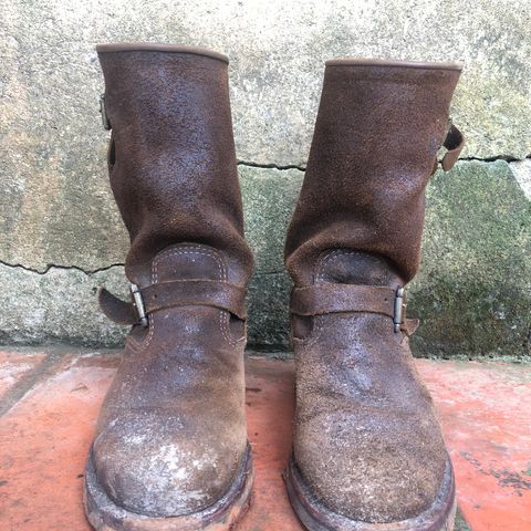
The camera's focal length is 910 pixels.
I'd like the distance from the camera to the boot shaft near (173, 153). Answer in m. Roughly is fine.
0.72 m.
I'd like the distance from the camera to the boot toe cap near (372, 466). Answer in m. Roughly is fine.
0.64 m.
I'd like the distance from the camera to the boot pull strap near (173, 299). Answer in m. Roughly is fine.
0.73 m.
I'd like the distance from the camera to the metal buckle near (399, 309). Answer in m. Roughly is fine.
0.75 m.
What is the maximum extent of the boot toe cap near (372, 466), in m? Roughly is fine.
0.11 m.
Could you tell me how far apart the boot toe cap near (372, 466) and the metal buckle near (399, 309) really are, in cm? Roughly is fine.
16 cm.
